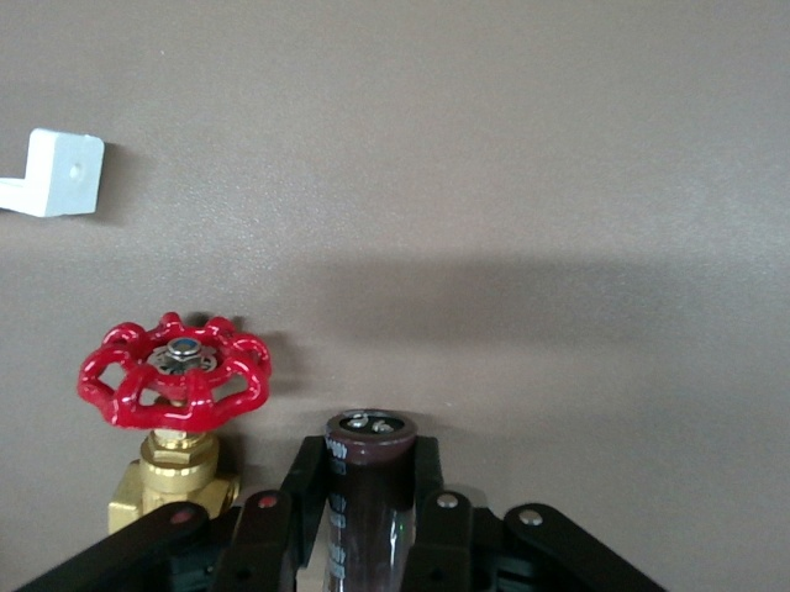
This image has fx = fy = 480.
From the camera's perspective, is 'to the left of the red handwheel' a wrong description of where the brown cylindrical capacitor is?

Yes

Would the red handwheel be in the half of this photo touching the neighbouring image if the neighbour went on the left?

Yes

